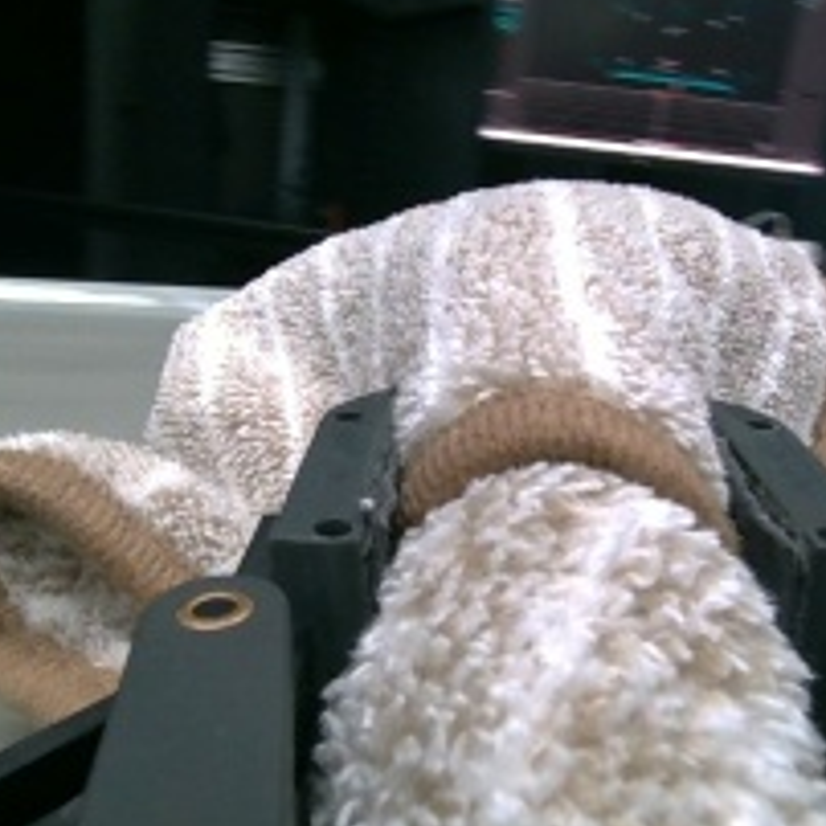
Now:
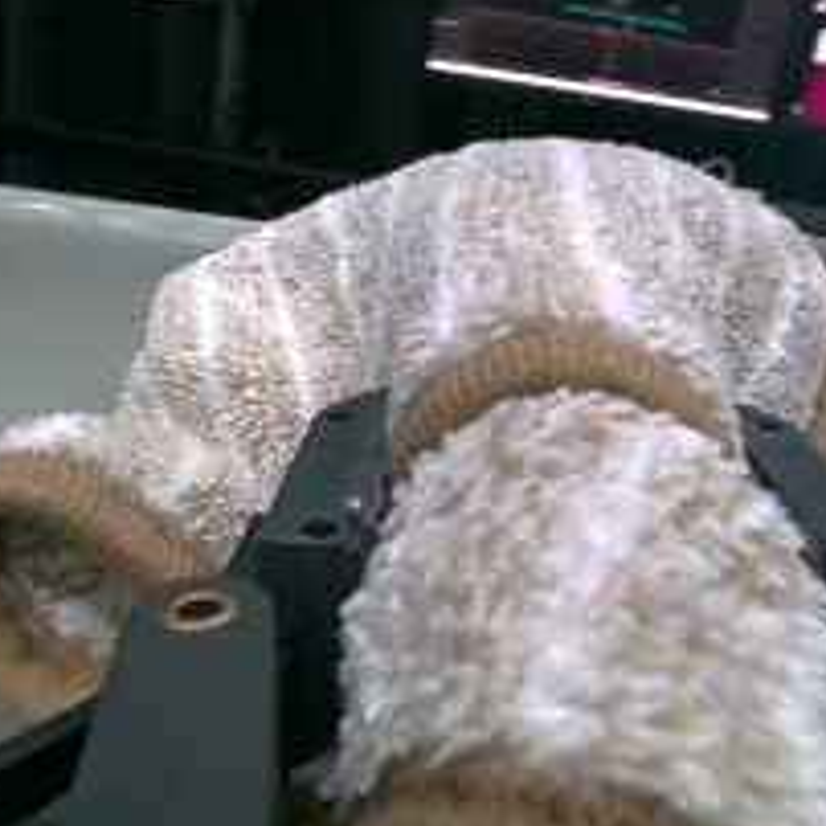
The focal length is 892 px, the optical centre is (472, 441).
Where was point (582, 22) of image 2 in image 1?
[633, 87]
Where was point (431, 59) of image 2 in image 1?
[486, 128]
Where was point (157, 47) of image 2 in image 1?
[226, 128]
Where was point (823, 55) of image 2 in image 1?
out of view
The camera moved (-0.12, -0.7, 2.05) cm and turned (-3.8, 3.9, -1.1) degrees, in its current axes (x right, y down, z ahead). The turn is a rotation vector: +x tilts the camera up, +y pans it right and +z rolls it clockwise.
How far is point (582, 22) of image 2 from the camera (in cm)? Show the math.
Match in image 1: (633, 87)
Lens distortion: small
Without the rotation = (633, 87) rotated by (3.8, -3.9, 1.1) degrees = (582, 23)
Parallax in y = 23 - 22 = 1 px, too small to triangulate
Depth ≈ 143.4 cm
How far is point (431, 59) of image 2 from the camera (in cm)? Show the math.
Match in image 1: (486, 128)
Lens distortion: small
Without the rotation = (486, 128) rotated by (3.8, -3.9, 1.1) degrees = (432, 59)
Parallax in x = 432 - 431 = 1 px, too small to triangulate
Depth ≈ 144.5 cm
